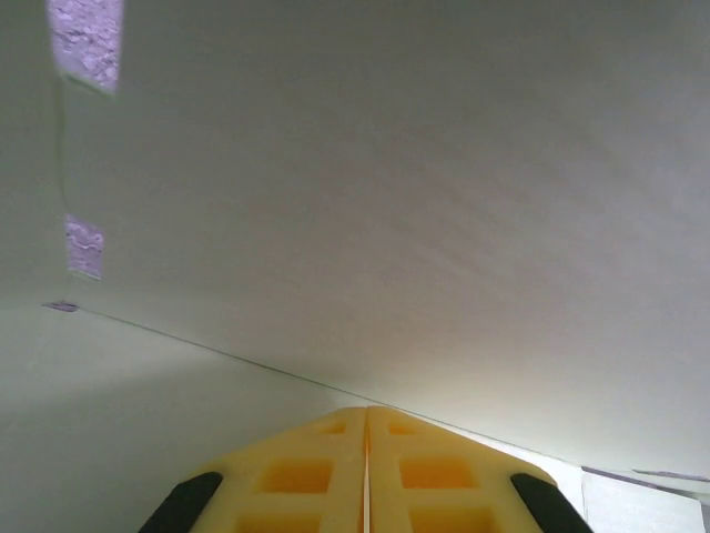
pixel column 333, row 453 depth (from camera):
7.0cm
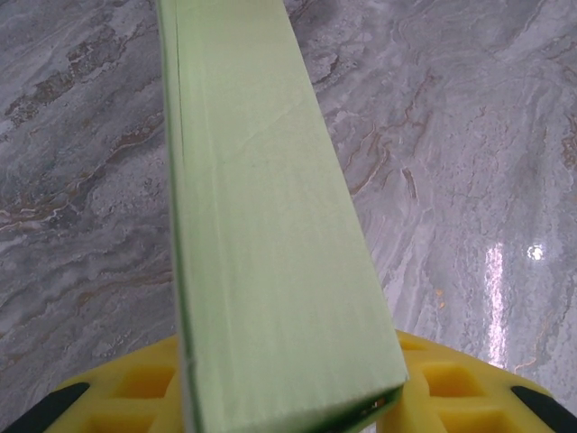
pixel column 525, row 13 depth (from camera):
31.9cm
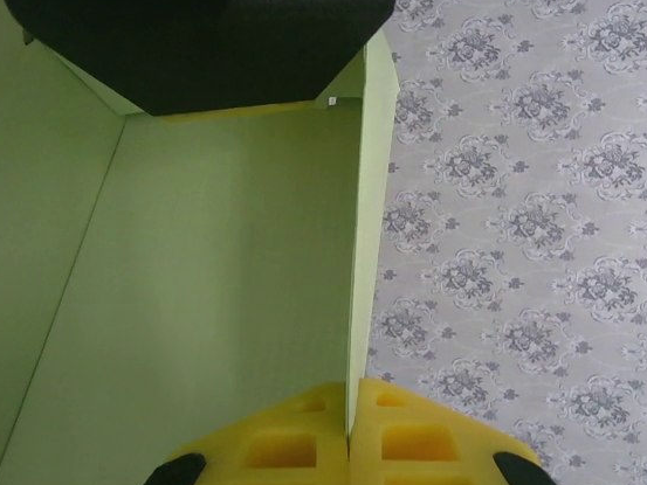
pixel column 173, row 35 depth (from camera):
7.3cm
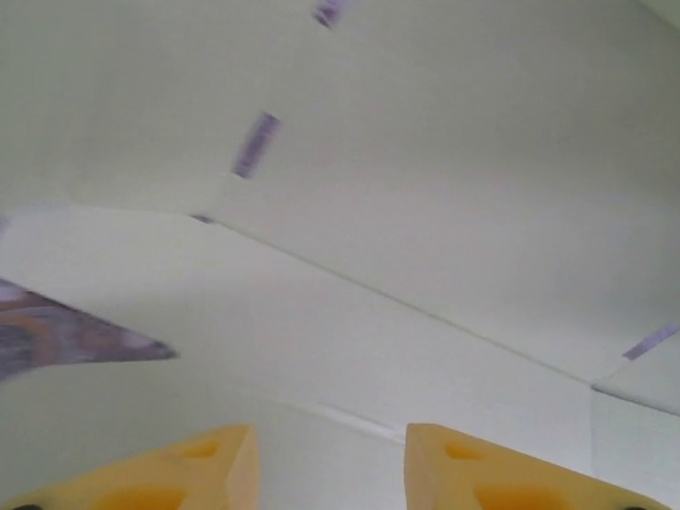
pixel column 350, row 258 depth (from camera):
17.1cm
